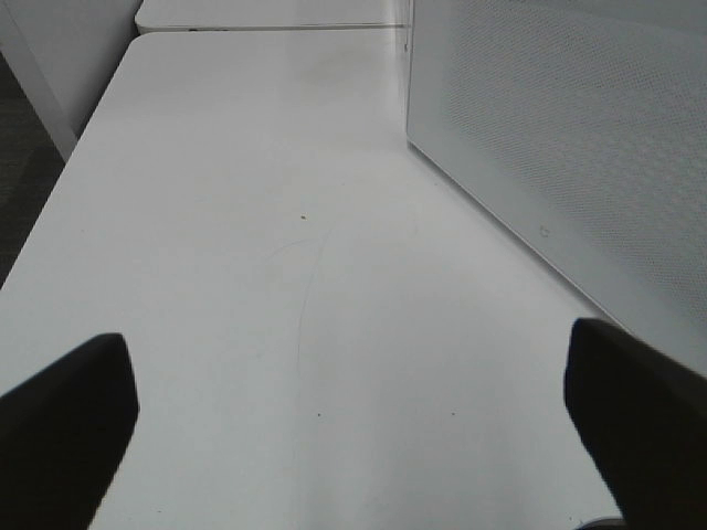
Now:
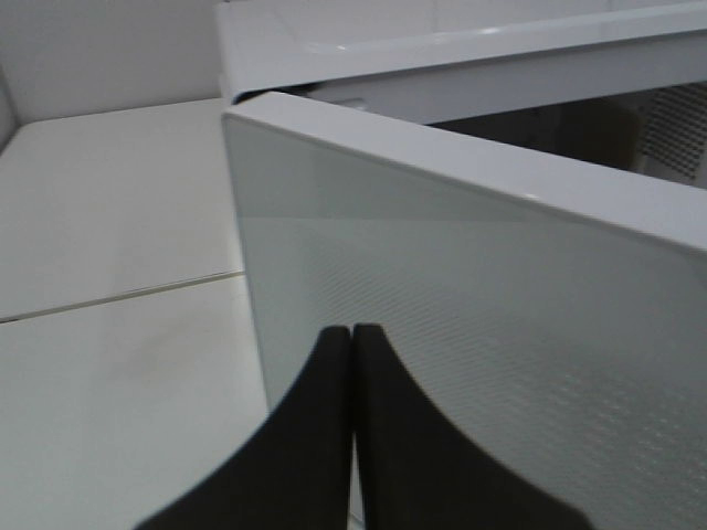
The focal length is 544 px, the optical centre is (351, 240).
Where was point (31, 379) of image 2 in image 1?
[240, 70]
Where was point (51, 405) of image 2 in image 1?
[254, 88]
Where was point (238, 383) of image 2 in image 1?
[381, 99]
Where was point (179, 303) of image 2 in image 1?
[343, 40]
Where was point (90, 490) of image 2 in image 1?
[281, 138]
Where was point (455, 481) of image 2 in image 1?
on the gripper
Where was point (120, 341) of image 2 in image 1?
[300, 58]
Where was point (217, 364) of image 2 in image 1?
[367, 85]
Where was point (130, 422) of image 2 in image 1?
[306, 108]
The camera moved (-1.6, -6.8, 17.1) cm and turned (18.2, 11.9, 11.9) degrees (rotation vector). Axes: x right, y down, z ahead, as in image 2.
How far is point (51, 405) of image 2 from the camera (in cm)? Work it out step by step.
Same point in image 1: (254, 88)
Lens distortion: small
Corrected for the turn = (254, 88) rotated by (-18.2, -11.9, -11.9) degrees = (123, 296)
Parallax in y = 296 - 405 = -109 px
Pixels from centre = 296 - 240 = 56 px
Depth = (focal length × move down - pixels from centre × move ahead) / parallax = (544 × (-6.8) - 56 × 17.1) / (-109) = (-3699.2 - 957.6) / (-109) = -4656.8 / (-109) = 42.7 cm
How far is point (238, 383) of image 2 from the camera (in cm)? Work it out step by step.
Same point in image 1: (381, 99)
Lens distortion: small
Corrected for the turn = (381, 99) rotated by (-18.2, -11.9, -11.9) degrees = (256, 282)
Parallax in y = 282 - 383 = -101 px
Pixels from centre = 282 - 240 = 42 px
Depth = (focal length × move down - pixels from centre × move ahead) / parallax = (544 × (-6.8) - 42 × 17.1) / (-101) = (-3699.2 - 718.2) / (-101) = -4417.4 / (-101) = 43.7 cm
